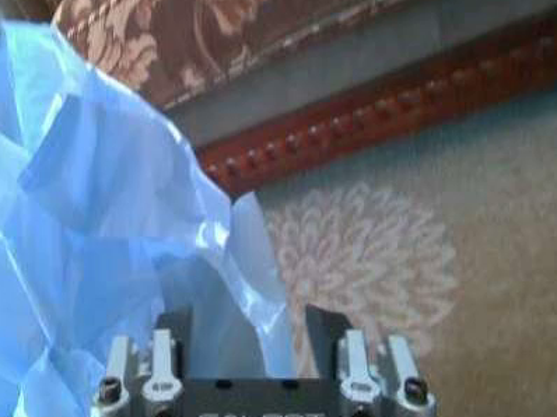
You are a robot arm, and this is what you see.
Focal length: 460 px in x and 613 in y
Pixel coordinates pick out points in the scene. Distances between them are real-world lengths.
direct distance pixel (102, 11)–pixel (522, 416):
0.691 metres
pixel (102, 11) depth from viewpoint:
0.700 metres
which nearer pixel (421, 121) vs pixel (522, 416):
Pixel (522, 416)
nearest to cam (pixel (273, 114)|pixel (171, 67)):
Pixel (171, 67)
